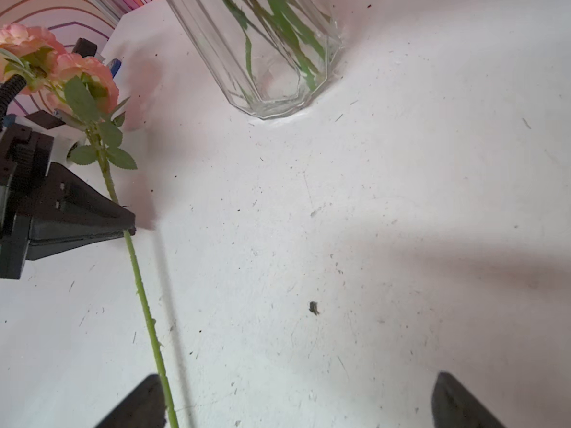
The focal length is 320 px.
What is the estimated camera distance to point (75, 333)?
0.331m

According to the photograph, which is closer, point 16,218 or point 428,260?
point 428,260

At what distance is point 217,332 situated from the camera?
0.764ft

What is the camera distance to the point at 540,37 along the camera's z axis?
0.596ft

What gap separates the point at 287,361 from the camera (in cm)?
19.5

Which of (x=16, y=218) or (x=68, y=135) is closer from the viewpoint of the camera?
(x=16, y=218)

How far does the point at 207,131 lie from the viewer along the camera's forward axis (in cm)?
34.2

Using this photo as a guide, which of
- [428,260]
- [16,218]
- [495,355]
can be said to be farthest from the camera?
[16,218]

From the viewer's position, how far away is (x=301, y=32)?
233 mm

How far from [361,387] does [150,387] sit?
0.115 m

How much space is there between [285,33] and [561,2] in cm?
17.2

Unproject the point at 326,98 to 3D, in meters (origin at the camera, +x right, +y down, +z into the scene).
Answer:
(0.034, -0.089, 0.263)

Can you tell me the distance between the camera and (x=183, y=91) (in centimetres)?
40.8

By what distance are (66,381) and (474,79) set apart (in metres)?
0.404

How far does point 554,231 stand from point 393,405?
10.8 centimetres

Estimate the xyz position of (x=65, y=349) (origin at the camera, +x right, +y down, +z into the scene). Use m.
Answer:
(-0.214, 0.123, 0.330)

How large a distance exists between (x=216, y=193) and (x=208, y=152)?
5.3 cm

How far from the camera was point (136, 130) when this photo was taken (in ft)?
1.435

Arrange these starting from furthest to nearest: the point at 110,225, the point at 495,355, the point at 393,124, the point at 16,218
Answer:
the point at 110,225
the point at 16,218
the point at 393,124
the point at 495,355

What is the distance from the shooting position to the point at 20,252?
0.261m

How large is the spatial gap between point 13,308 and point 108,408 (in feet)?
0.877

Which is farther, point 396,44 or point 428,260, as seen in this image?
point 396,44

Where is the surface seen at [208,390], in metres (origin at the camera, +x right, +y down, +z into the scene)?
(-0.050, 0.109, 0.219)
